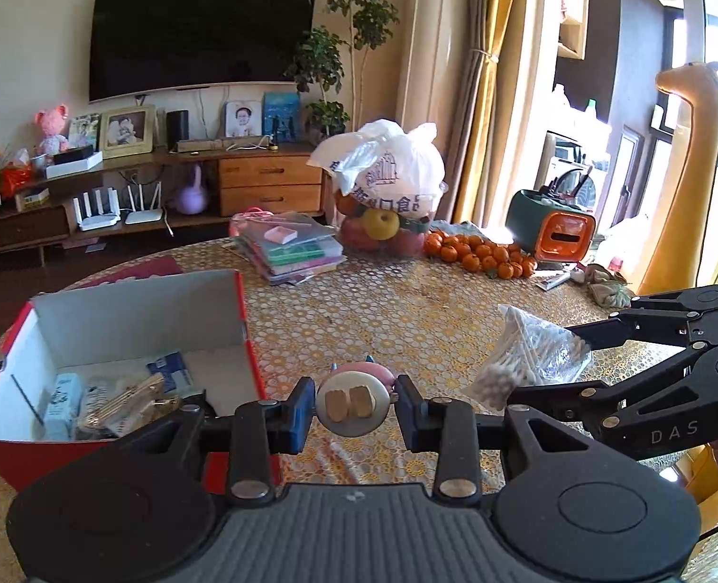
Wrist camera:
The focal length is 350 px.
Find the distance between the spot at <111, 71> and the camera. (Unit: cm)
around 123.1 centimeters
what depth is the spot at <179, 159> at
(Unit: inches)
around 56.5 inches
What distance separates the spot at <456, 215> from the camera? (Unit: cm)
around 171.6 centimeters
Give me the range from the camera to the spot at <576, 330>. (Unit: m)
around 0.204 meters
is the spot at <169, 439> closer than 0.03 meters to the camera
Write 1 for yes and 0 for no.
0
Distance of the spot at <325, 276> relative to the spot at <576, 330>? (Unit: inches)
around 17.9 inches
